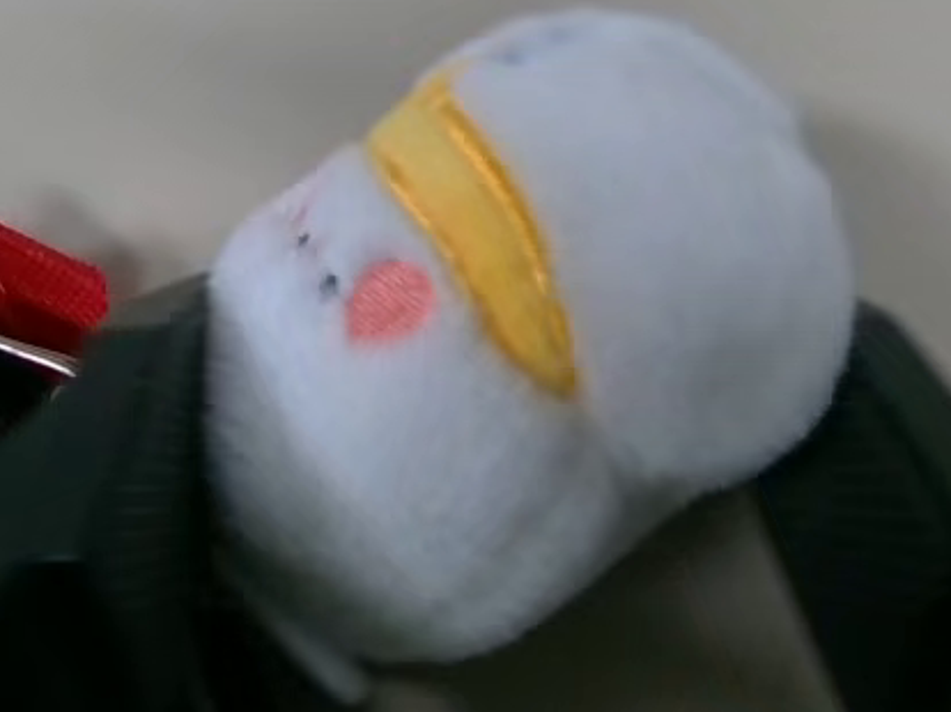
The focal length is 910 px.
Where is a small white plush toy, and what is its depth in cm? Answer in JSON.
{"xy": [540, 324], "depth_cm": 6.8}
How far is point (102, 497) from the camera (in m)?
0.063
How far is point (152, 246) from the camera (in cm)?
11.7
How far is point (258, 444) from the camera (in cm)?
7.8
